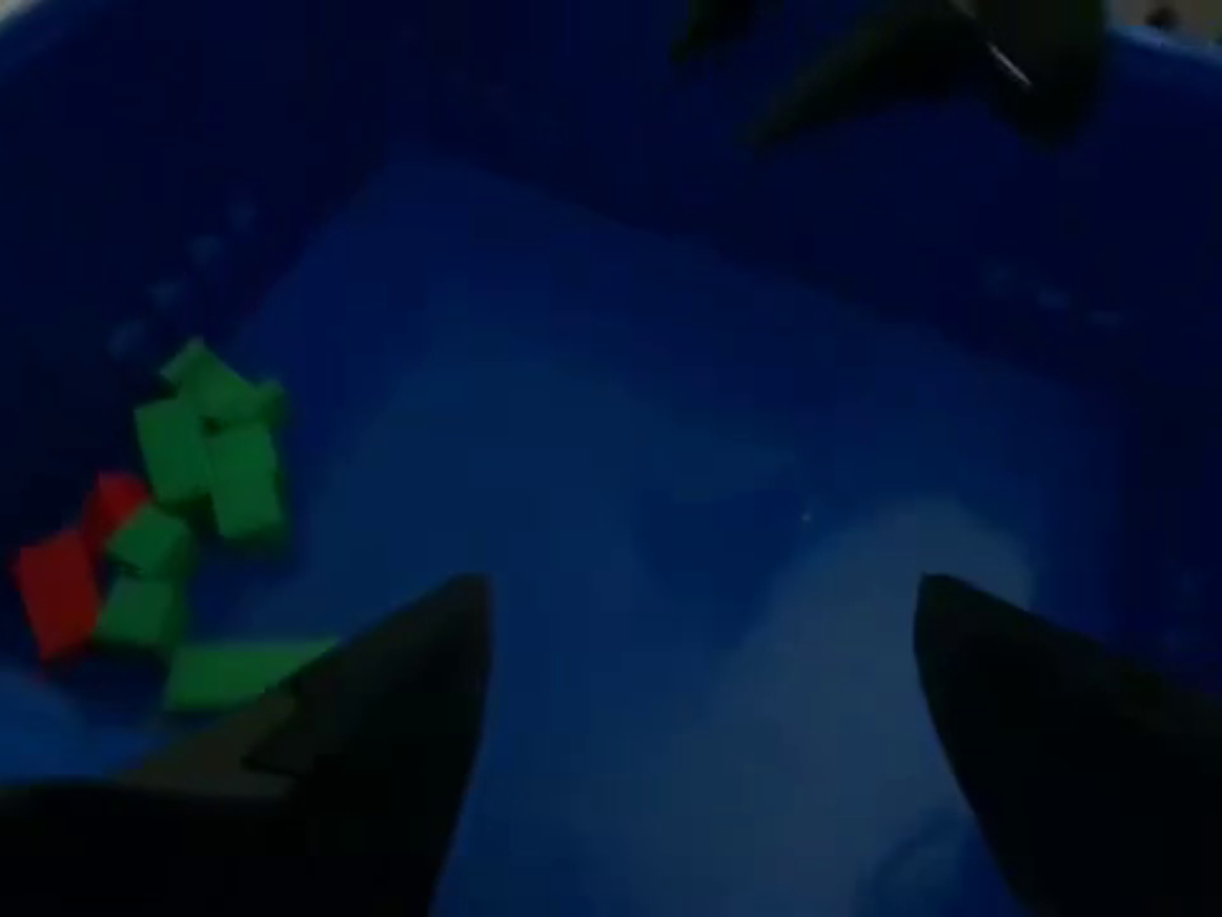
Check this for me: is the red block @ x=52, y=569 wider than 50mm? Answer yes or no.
no

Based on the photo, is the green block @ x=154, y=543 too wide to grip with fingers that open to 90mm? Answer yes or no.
no

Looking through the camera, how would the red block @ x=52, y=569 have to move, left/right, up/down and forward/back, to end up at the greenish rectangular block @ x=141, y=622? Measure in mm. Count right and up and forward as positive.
54, -21, -19

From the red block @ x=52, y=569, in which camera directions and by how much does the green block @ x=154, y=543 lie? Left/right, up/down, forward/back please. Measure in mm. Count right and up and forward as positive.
48, 12, 2

